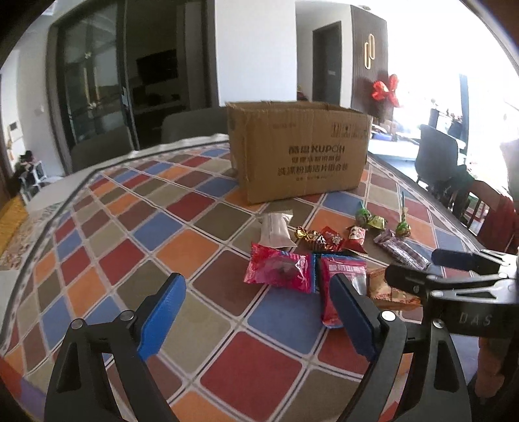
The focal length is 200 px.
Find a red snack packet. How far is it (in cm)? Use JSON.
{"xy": [272, 267], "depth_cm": 19.4}
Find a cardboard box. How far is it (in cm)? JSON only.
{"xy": [298, 148], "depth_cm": 27.6}
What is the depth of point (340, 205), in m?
0.319
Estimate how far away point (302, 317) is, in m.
0.175
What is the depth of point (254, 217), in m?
0.301
